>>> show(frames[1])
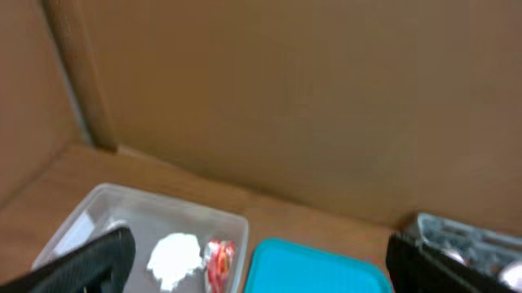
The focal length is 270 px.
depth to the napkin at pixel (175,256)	49.8 cm
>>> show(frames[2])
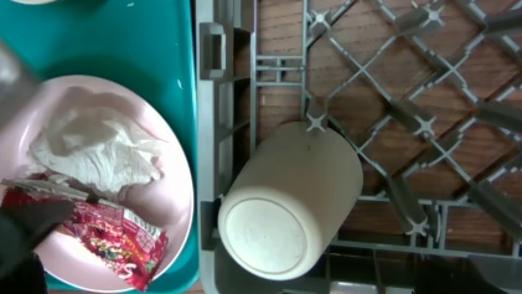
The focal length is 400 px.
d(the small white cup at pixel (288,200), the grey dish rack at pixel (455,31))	16.9 cm
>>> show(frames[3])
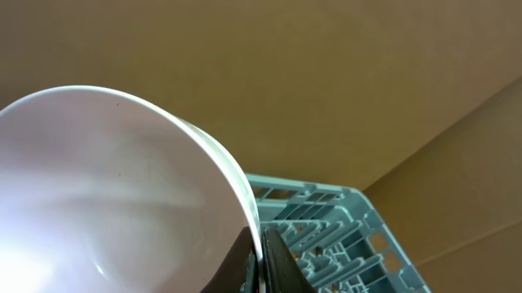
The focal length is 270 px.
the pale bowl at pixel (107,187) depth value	14.3 cm
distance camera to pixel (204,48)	19.3 cm
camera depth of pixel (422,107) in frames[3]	40.3 cm
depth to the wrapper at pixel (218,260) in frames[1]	54.3 cm
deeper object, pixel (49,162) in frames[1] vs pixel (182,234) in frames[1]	pixel (49,162) in frames[1]
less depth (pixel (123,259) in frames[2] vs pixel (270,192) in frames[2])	pixel (270,192) in frames[2]
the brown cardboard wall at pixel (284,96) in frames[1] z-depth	51.9 cm
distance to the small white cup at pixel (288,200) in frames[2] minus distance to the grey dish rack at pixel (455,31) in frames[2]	-7.1 cm
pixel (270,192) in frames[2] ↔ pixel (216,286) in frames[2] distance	7.0 cm
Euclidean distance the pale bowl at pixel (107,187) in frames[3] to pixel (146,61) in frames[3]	9.2 cm
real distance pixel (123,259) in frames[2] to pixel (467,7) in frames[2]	30.5 cm
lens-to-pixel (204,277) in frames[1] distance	52.7 cm
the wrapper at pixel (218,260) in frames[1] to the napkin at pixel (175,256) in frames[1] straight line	9.0 cm
